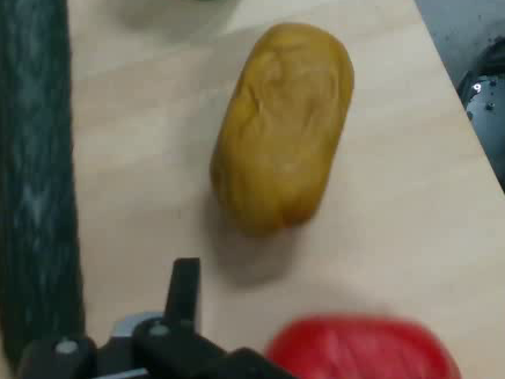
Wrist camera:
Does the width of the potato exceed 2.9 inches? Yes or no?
No
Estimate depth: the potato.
10.8 inches, roughly.
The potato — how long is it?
I'd say 3.6 inches.
